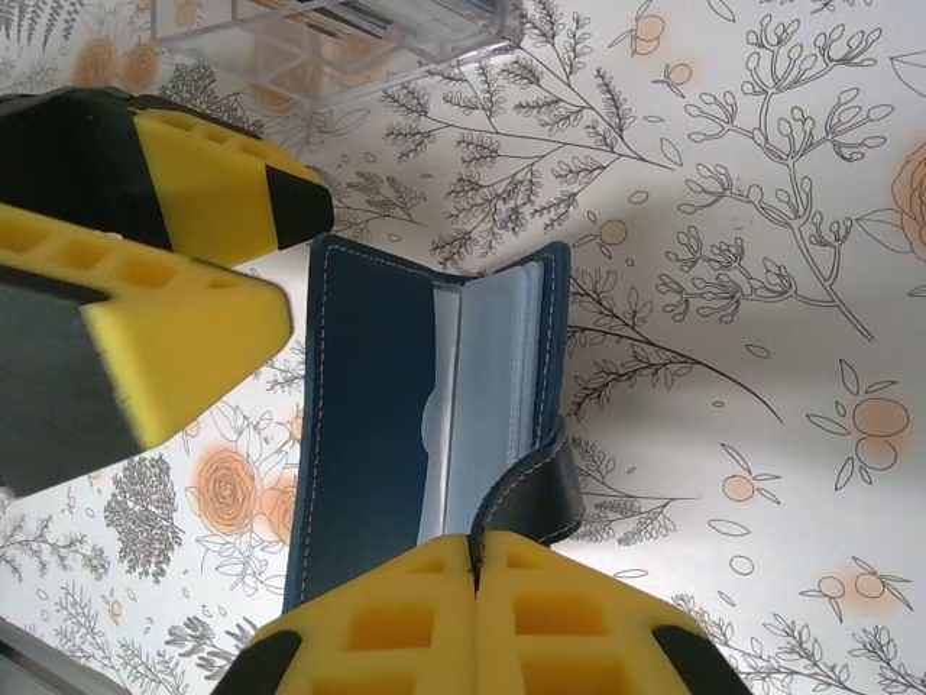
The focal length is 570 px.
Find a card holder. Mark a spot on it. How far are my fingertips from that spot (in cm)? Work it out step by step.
Where the fingertips would meet: pixel (474, 562), depth ≈ 9.3 cm
Card holder: pixel (436, 435), depth ≈ 17.7 cm
Ahead = object depth − fingertip depth = 17.7 − 9.3 = 8.4 cm
Right of the fingertips ≈ -1.1 cm
Down from the fingertips ≈ -0.8 cm
Straight-line distance = √(ahead² + right² + down²) = √(8.4² + (-1.1)² + (-0.8)²) = 8.5 cm
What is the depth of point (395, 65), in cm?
23.1
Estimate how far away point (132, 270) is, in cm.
11.3
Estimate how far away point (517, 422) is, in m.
0.144
